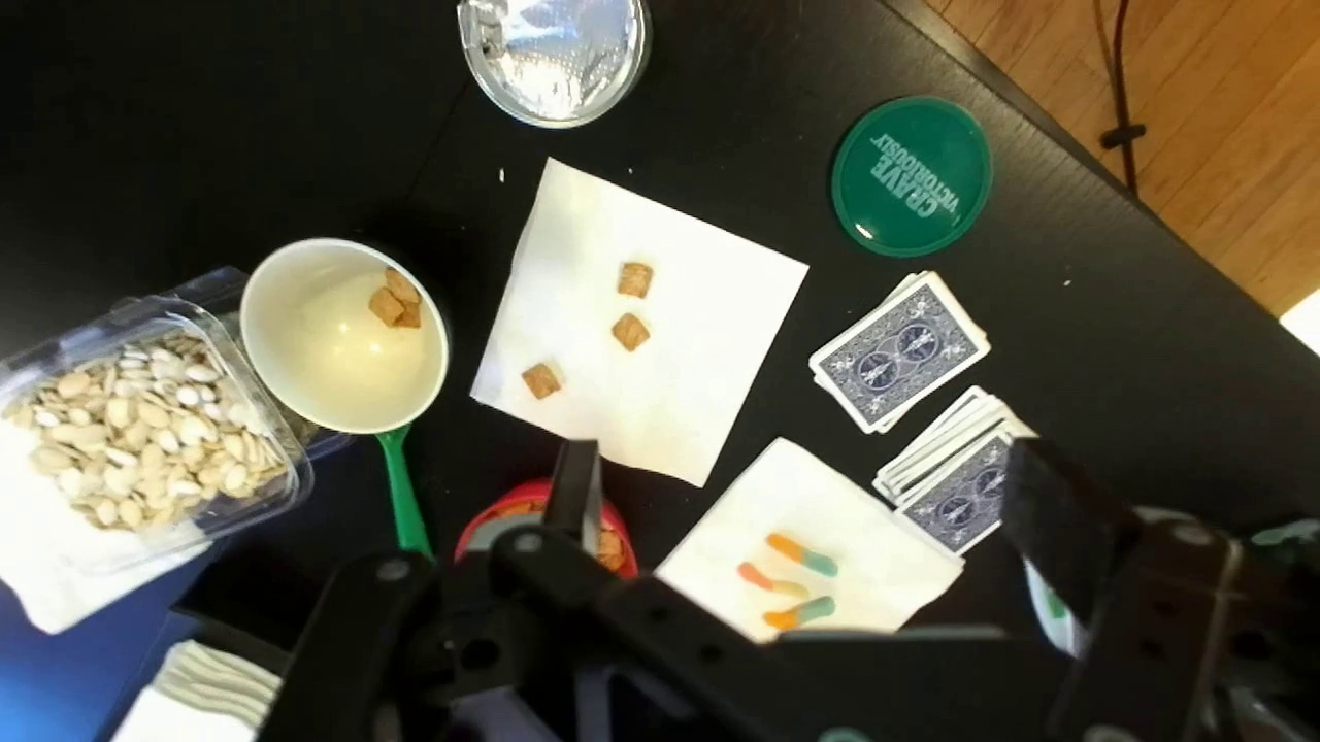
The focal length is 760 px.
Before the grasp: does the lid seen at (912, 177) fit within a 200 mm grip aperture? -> yes
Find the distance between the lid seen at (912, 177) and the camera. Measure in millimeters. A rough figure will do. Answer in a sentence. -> It's roughly 429 mm from the lens.
